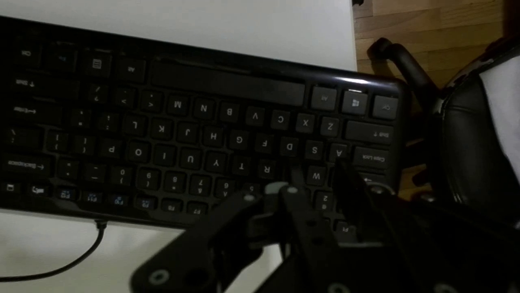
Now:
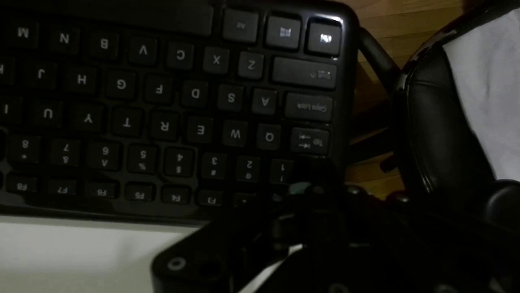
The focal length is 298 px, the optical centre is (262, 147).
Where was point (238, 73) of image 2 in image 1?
[320, 132]
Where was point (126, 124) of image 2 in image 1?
[241, 167]
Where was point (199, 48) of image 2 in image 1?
[293, 114]
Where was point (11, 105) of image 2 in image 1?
[167, 153]
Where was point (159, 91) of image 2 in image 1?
[264, 144]
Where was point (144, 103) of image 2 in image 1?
[253, 153]
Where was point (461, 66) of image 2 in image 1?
[496, 94]
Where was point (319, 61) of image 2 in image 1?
[380, 123]
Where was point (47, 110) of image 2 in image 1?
[189, 157]
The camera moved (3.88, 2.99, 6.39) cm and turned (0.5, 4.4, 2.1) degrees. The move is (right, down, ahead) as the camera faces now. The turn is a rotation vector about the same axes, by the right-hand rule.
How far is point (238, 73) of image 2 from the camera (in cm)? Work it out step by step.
Same point in image 1: (320, 132)
Lens distortion: small
Without the rotation = (320, 132) rotated by (-0.5, -4.4, -2.1) degrees = (296, 133)
Shift in y = 133 - 73 = 60 px
Pixels from centre = 133 - 147 = -14 px
Depth = (focal length · move down - pixels from centre · move ahead) / shift = (298 · 2.99 - (-14) · 6.39) / 60 = (891.02 - (-89.46)) / 60 = 980.48 / 60 = 16.3 cm
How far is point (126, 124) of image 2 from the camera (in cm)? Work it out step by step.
Same point in image 1: (241, 167)
Lens distortion: small
Without the rotation = (241, 167) rotated by (-0.5, -4.4, -2.1) degrees = (219, 171)
Shift in x = 219 - 126 = 93 px
Pixels from centre = 219 - 262 = -43 px
Depth = (focal length · move right - pixels from centre · move ahead) / shift = (298 · 3.88 - (-43) · 6.39) / 93 = (1156.24 - (-274.77)) / 93 = 1431.01 / 93 = 15.4 cm
